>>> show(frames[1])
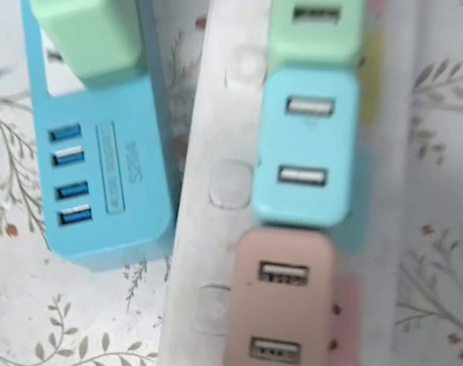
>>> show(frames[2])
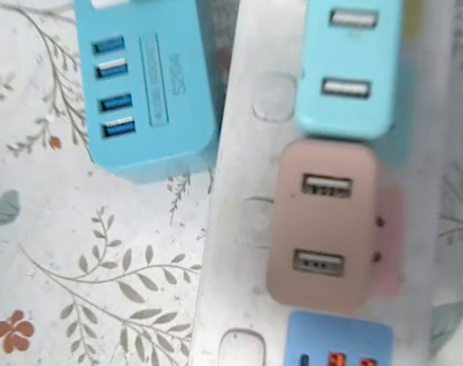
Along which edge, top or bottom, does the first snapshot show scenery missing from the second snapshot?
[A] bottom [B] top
B
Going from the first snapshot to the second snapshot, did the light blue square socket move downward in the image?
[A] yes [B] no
B
